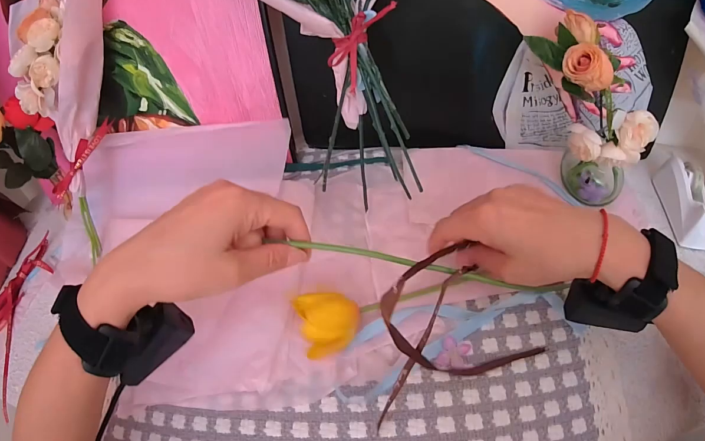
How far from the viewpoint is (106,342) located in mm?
160

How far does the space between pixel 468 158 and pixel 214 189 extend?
27.3 cm

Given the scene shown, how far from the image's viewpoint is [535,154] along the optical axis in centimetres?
38.8

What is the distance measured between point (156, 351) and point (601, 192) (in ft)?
1.43

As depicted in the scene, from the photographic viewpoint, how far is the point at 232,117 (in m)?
0.36

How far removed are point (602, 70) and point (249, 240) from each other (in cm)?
29.6

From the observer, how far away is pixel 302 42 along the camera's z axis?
341mm

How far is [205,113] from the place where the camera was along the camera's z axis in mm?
362

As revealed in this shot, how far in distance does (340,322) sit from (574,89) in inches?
10.81

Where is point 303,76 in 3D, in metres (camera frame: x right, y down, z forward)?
(-0.053, -0.154, 0.363)

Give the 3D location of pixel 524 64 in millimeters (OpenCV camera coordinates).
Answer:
(175, -165, 321)

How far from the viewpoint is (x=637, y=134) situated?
0.796 ft

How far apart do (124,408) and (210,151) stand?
26.6cm

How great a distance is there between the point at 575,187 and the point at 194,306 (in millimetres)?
392

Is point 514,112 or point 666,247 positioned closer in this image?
point 666,247

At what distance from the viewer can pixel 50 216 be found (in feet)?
1.44

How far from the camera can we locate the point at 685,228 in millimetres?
277

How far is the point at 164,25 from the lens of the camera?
0.952ft

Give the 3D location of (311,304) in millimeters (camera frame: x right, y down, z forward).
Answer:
(-30, 61, 258)
